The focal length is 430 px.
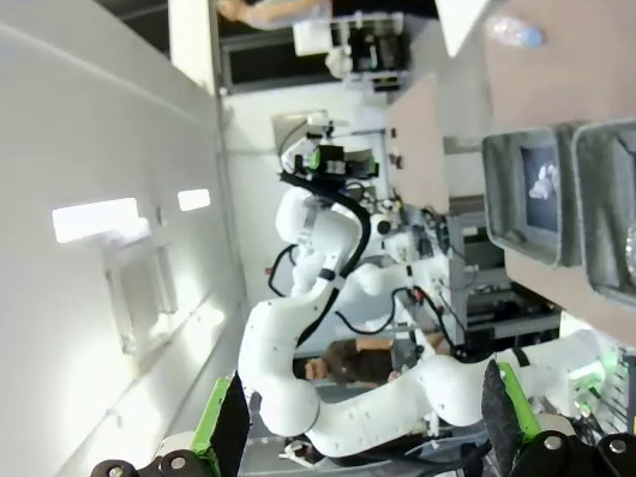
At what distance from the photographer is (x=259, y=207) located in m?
5.933

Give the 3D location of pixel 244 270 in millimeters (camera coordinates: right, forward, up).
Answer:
(-999, 5909, -423)

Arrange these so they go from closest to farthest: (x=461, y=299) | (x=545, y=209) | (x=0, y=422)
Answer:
1. (x=545, y=209)
2. (x=0, y=422)
3. (x=461, y=299)

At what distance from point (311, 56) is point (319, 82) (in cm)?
39.4

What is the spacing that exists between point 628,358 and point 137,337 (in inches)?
107.84

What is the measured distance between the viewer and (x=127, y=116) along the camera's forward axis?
302.4cm

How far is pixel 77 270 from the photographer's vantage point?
213.7cm

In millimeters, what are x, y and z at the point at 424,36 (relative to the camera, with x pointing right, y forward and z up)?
(1033, 4016, 2032)

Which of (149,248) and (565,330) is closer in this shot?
(565,330)

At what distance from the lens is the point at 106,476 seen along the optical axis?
8.3 centimetres

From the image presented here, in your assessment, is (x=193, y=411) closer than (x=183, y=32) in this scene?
Yes

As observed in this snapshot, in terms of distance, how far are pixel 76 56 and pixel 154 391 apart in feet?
7.323

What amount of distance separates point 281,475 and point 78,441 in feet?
8.230

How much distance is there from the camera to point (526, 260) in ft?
2.826

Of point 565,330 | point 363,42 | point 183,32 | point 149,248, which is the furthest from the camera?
point 183,32

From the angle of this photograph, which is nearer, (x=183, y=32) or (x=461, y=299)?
(x=461, y=299)

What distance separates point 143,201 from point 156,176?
37.2 centimetres

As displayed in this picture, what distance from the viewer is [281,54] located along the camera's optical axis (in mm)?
5900

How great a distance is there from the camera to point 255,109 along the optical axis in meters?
5.938

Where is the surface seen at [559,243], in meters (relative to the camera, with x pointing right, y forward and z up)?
(0.356, 0.586, -0.004)

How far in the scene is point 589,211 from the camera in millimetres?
504

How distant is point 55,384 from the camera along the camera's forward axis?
1.747 m

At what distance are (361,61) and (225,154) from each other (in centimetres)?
223.5
